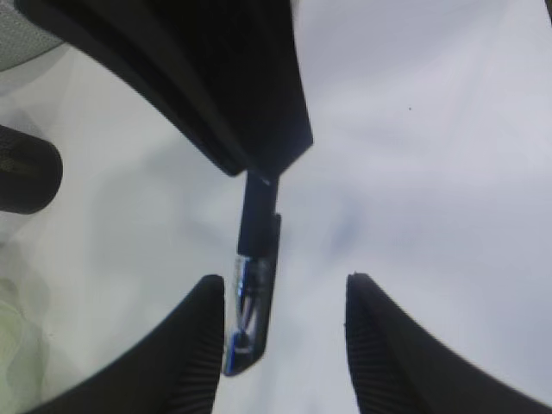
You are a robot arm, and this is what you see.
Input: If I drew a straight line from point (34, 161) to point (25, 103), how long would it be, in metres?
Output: 0.099 m.
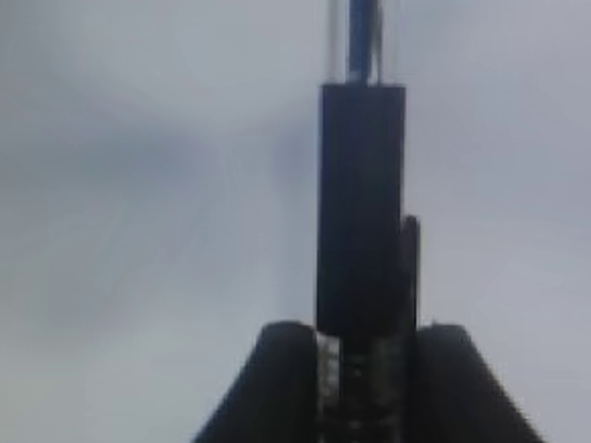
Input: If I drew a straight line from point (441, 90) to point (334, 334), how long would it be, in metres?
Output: 0.180 m.
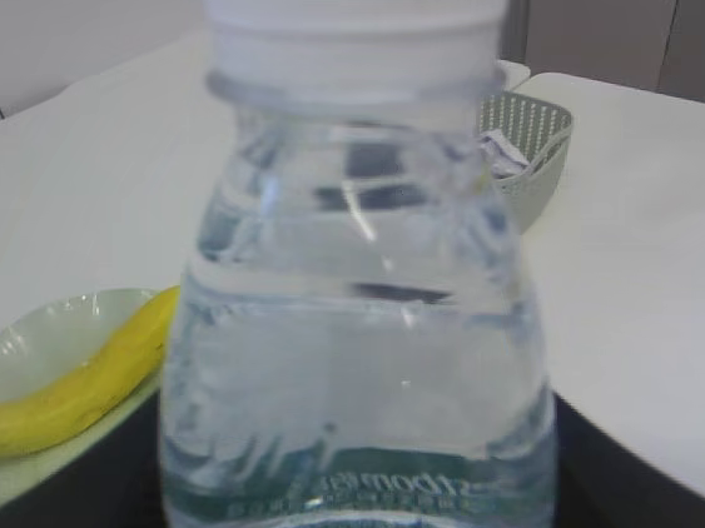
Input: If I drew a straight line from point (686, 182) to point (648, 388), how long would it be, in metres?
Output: 0.264 m.
